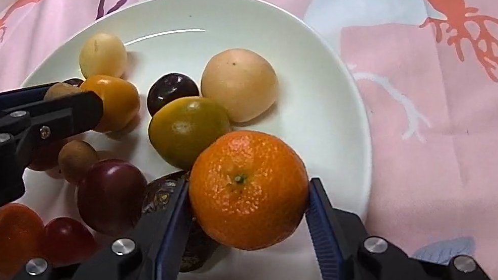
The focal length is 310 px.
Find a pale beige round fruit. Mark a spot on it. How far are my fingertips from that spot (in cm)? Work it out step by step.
Where the fingertips would meet: at (253, 194), depth ≈ 12.9 cm
Pale beige round fruit: at (239, 80), depth ≈ 16.8 cm
Ahead = object depth - fingertip depth = 16.8 - 12.9 = 3.9 cm
Right of the fingertips ≈ -0.7 cm
Down from the fingertips ≈ -5.2 cm
Distance = √(ahead² + right² + down²) = √(3.9² + (-0.7)² + (-5.2)²) = 6.5 cm
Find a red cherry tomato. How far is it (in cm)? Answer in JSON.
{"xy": [68, 242], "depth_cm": 12.9}
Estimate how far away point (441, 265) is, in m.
0.068
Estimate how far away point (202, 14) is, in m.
0.224
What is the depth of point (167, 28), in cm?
23.0
